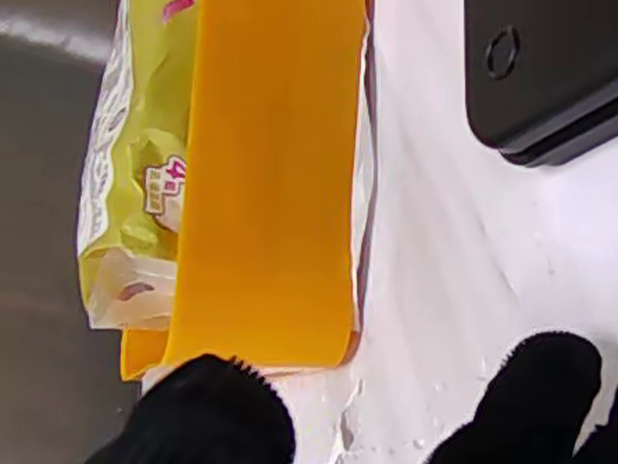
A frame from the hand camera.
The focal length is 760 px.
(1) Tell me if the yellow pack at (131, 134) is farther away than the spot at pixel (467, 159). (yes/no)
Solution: yes
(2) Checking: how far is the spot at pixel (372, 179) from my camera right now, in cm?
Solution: 27.7 centimetres
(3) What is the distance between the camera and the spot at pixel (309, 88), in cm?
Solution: 28.4 centimetres
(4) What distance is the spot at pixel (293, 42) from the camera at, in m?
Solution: 0.286 metres
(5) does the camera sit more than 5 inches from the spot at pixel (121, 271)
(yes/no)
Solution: yes
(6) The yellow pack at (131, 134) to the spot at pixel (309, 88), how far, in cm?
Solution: 6.2 centimetres
